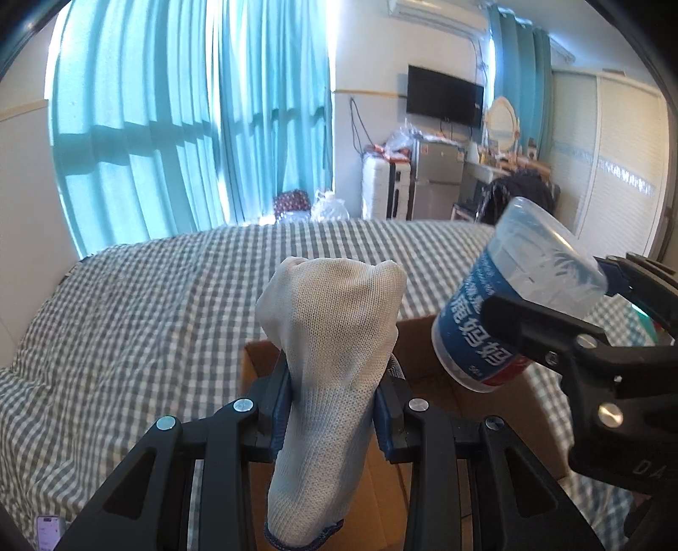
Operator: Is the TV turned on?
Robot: No, its screen is dark.
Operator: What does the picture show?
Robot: A black gripper holds a whitish knitted glove above a cardboard box on a bed, while another gripper holds a clear plastic jar, in a bedroom with turquoise curtains.
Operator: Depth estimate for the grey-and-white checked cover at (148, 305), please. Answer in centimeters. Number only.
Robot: 35.9
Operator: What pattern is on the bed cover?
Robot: It has a small grey-and-white checked pattern.
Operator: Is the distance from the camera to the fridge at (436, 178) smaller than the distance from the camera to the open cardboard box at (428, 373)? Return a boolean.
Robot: false
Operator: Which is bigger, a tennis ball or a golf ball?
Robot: A tennis ball.
